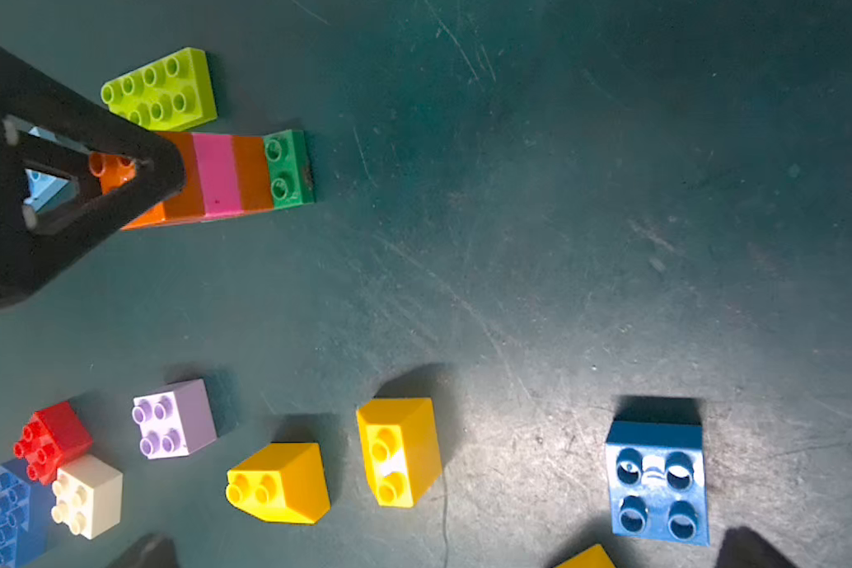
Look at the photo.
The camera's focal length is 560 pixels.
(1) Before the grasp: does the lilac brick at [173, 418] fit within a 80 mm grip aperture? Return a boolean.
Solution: true
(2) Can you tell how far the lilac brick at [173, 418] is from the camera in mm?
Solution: about 285 mm
